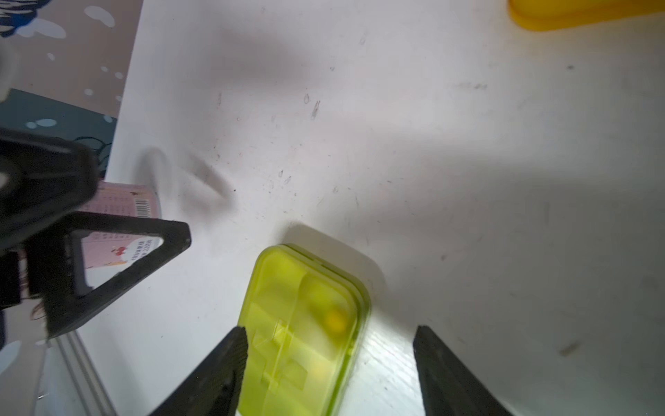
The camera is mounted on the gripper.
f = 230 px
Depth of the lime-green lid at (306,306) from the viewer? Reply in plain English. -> The distance from the camera to the lime-green lid is 12 centimetres.
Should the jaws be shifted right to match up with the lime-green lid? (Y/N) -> N
